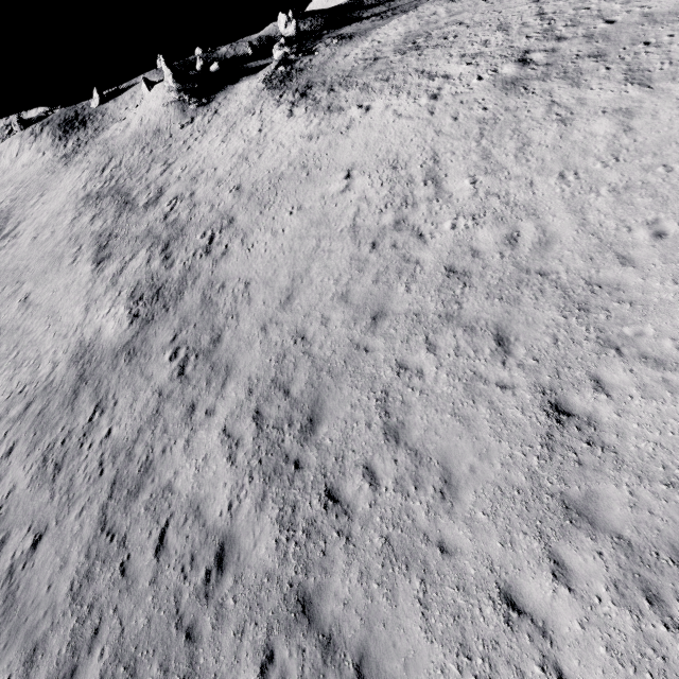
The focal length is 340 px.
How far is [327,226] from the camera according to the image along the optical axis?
1614cm

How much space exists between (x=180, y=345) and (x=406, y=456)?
10554mm

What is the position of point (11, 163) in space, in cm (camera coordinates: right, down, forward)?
(-5731, -3064, 5925)

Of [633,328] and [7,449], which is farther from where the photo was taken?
[7,449]

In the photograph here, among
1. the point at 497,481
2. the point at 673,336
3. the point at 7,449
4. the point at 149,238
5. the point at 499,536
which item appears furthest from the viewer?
the point at 149,238

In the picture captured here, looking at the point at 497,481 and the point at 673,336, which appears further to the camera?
the point at 673,336

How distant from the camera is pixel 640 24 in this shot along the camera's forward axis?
15.5 metres

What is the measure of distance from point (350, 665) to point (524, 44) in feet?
91.5

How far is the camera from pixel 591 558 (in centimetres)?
611

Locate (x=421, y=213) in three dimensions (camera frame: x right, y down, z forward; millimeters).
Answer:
(3461, -5291, 14289)

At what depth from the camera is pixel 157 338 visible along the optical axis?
15156mm

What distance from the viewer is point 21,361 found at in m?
18.1

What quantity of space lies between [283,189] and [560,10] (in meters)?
19.1

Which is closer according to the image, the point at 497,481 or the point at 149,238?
the point at 497,481

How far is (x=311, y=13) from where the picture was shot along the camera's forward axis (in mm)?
79188

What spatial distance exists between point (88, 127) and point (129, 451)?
6959 cm

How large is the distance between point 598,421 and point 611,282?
168 inches

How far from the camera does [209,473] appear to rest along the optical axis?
9969 mm

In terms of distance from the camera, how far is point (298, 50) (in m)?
41.6

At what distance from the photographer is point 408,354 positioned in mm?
10391

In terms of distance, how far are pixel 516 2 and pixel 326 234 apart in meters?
24.0

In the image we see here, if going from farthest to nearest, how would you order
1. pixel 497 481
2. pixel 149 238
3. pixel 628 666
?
pixel 149 238, pixel 497 481, pixel 628 666

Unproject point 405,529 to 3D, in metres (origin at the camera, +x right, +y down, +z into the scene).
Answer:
(1.45, 4.15, 7.40)
